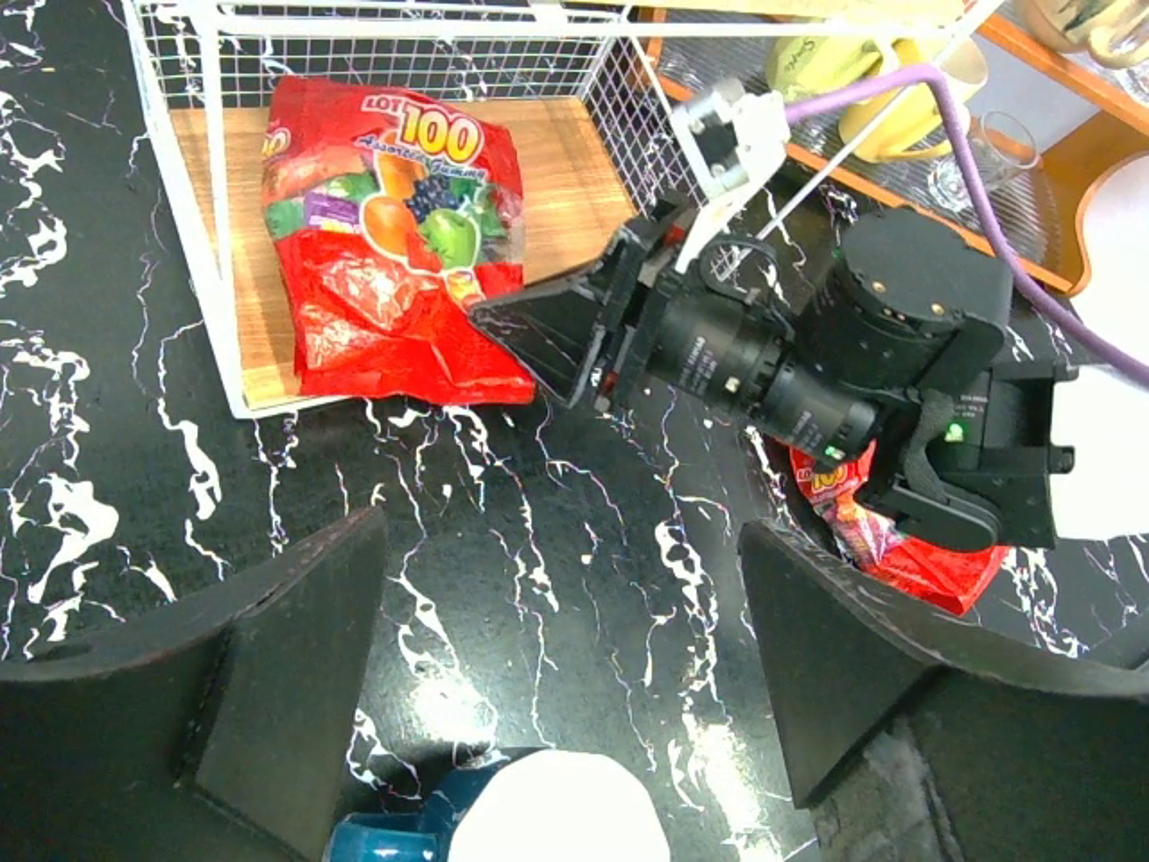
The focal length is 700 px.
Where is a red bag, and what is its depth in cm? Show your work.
Location: (392, 193)
Edge pixels: (385, 88), (404, 392)
Apparent size = √((404 - 385)² + (392 - 88)²) = 305 px
Actual size ≈ 16.9 cm
Depth = focal length · actual size / apparent size = 700 · 16.9 / 305 = 38.8 cm
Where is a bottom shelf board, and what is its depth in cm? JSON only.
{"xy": [577, 202], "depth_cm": 49.2}
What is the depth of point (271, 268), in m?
0.387
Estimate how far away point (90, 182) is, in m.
0.379
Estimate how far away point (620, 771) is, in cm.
26.2
